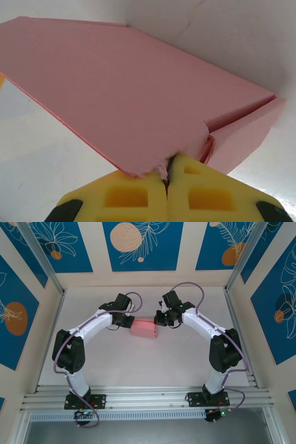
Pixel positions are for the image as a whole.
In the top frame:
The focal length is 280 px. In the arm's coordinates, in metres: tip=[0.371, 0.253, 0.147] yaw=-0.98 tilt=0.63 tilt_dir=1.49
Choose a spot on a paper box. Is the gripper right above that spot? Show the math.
Paper box: pixel (125, 93)
Where the gripper would land: (191, 152)
Offset right in the picture ≈ -0.030 m
Offset up in the picture ≈ 0.021 m
Picture right, in the arm's axes = (cos(yaw), sin(yaw)) = (cos(-0.98), sin(-0.98)) = (0.557, -0.830)
Picture up, in the arm's axes = (-sin(yaw), cos(yaw)) = (0.830, 0.557)
Move = offset right × picture right + offset up × picture up = -0.030 × (0.557, -0.830) + 0.021 × (0.830, 0.557) = (0.001, 0.037) m
Goal = tip + move = (0.371, 0.253) + (0.001, 0.037) = (0.372, 0.290) m
Distance to move = √(0.001² + 0.037²) = 0.037 m
Lined up (within 0.02 m)? 0.037 ≥ 0.02, so no
